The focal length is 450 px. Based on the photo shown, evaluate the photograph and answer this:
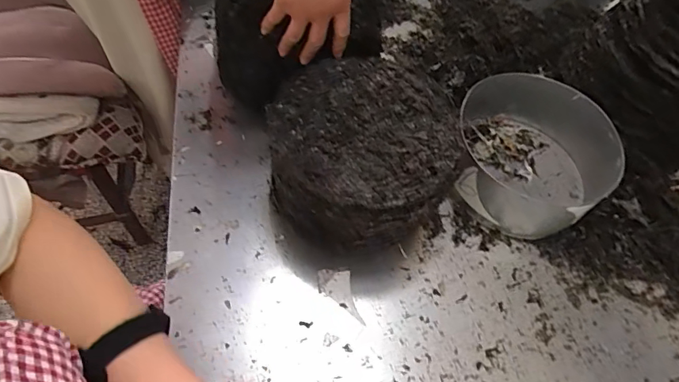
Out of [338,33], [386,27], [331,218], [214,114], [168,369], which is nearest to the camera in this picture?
[168,369]

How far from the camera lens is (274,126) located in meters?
0.462

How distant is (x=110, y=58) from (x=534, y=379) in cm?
91.5

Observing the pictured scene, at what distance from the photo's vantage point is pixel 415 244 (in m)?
0.558

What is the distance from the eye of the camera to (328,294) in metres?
0.518

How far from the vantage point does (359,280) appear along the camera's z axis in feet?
1.746

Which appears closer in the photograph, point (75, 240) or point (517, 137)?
point (75, 240)

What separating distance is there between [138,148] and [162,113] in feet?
0.389

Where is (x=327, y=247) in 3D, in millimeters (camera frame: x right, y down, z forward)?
(-14, 68, 547)

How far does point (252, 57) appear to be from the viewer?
1.852ft

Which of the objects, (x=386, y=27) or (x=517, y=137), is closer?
(x=517, y=137)

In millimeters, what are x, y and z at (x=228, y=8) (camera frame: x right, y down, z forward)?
(-129, -212, 529)

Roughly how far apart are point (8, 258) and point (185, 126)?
334 mm

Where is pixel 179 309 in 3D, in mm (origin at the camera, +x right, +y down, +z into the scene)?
(-175, 129, 496)

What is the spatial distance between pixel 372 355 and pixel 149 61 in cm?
69.3

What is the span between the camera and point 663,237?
0.567 metres

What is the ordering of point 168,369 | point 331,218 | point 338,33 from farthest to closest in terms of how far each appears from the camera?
point 338,33 → point 331,218 → point 168,369

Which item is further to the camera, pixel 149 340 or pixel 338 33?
pixel 338 33

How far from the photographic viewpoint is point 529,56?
720 millimetres

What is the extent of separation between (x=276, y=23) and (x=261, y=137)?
159 millimetres

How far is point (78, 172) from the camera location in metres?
0.890

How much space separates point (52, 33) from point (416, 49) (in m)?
0.718

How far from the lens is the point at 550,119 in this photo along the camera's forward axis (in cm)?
67.1
